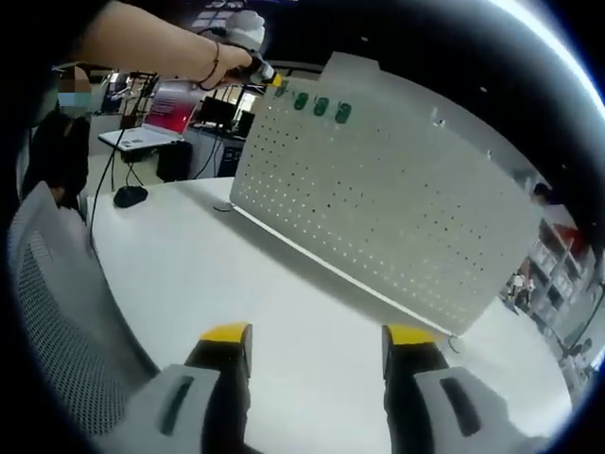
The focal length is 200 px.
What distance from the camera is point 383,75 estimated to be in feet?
7.032

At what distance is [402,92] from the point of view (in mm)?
2136

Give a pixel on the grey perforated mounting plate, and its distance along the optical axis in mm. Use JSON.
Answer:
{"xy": [378, 208], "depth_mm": 371}

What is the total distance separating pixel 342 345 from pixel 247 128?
140.13 inches

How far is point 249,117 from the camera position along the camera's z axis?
3010 millimetres

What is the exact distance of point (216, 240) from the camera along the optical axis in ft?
1.203

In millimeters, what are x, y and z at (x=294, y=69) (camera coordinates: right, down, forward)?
(-403, -3297, 3038)

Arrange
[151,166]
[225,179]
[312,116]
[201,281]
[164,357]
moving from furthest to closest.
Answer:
[151,166]
[225,179]
[312,116]
[201,281]
[164,357]

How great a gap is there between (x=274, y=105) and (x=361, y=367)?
545 millimetres

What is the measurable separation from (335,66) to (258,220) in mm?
3079

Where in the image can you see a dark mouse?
(130, 199)

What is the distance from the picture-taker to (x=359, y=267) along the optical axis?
41.6 cm

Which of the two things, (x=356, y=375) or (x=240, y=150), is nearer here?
(x=356, y=375)

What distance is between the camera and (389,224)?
1.213 ft

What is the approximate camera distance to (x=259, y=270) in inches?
13.79

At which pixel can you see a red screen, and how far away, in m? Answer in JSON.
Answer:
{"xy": [172, 112], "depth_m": 0.510}

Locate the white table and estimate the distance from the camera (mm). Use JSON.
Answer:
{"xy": [189, 265], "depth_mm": 279}

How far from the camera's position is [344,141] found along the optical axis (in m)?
0.362

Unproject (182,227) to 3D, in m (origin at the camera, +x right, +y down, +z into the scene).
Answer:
(-0.273, -0.010, 0.351)

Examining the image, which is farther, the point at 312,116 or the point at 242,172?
the point at 242,172

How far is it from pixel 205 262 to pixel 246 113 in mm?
3688
